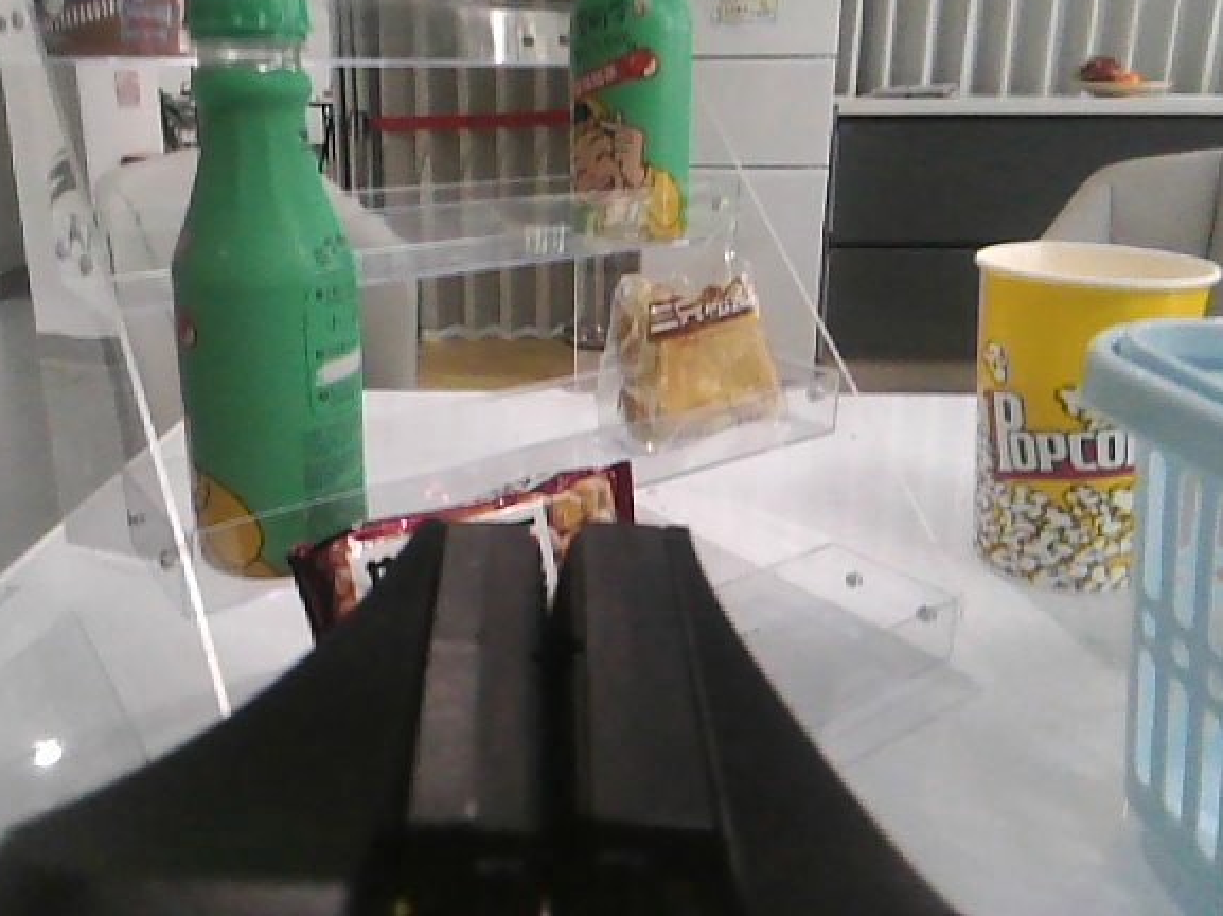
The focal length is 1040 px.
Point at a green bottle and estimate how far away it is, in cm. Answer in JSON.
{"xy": [263, 263], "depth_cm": 36.0}
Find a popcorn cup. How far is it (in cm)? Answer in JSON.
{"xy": [1054, 465], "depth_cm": 56.5}
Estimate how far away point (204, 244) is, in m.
0.363
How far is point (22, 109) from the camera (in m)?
0.468
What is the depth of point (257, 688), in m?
0.493
